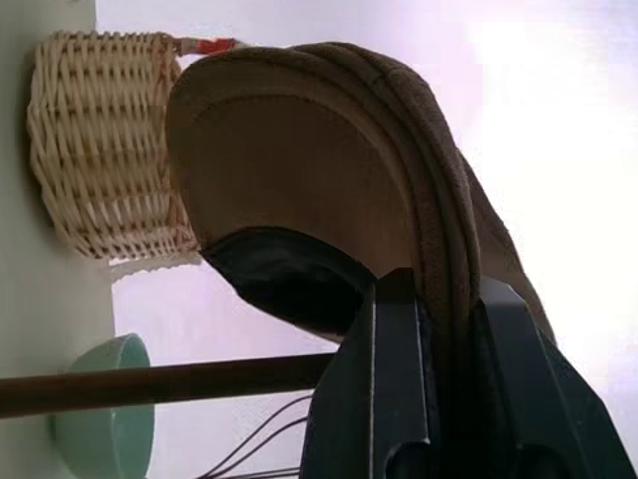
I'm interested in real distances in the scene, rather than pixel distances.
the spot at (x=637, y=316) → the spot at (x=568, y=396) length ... 891 millimetres
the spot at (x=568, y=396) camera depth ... 63 millimetres
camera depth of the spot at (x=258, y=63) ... 110 millimetres
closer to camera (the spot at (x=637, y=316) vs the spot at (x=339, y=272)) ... the spot at (x=339, y=272)
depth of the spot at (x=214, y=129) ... 132 millimetres
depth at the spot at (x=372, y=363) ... 67 millimetres
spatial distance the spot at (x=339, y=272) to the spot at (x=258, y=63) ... 52 millimetres
